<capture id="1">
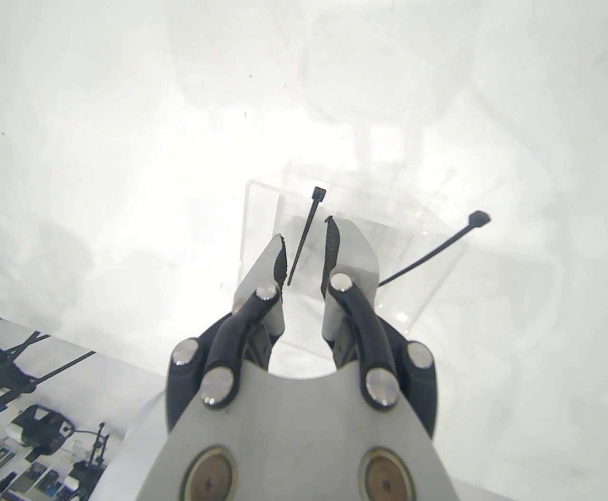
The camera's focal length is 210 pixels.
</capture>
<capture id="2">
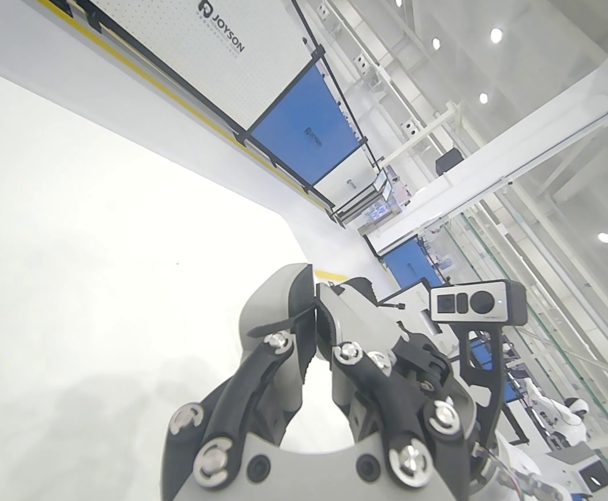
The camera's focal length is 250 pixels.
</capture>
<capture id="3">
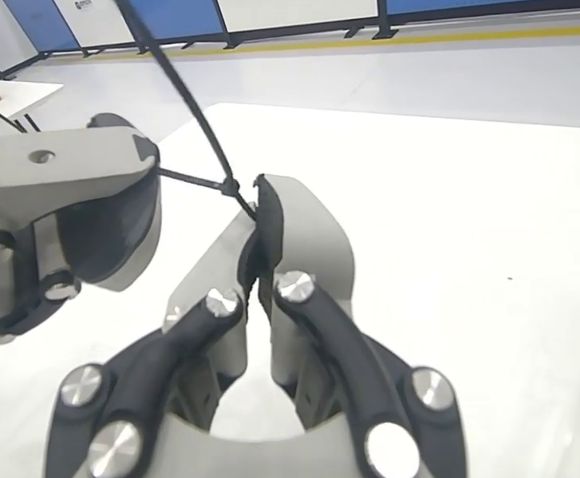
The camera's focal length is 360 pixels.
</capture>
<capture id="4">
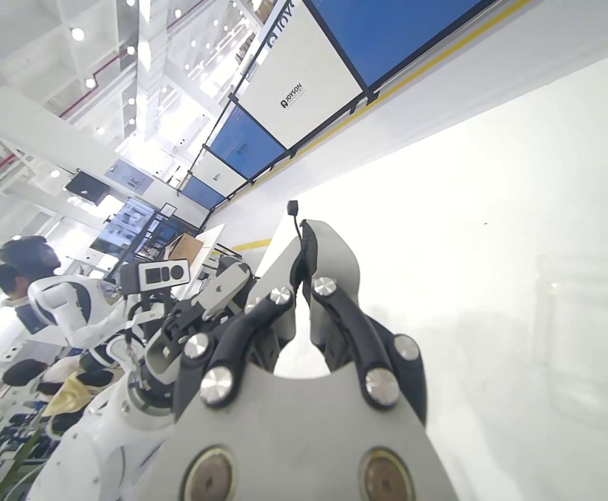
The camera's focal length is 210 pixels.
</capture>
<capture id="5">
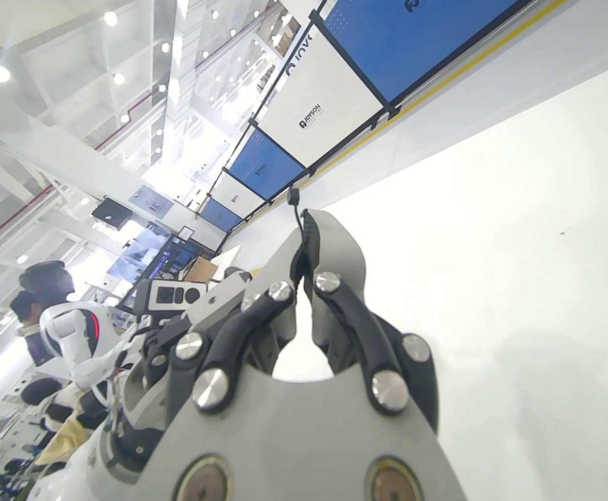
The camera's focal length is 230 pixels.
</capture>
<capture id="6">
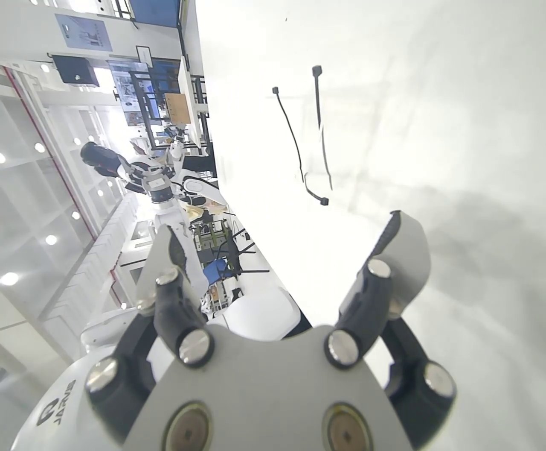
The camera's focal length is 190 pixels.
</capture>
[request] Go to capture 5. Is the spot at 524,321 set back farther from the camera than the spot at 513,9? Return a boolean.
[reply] false
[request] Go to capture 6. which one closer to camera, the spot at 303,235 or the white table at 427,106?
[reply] the white table at 427,106
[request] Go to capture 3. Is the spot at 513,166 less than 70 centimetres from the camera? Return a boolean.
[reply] true
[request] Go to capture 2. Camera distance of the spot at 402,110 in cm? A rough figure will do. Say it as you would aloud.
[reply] four hundred two centimetres
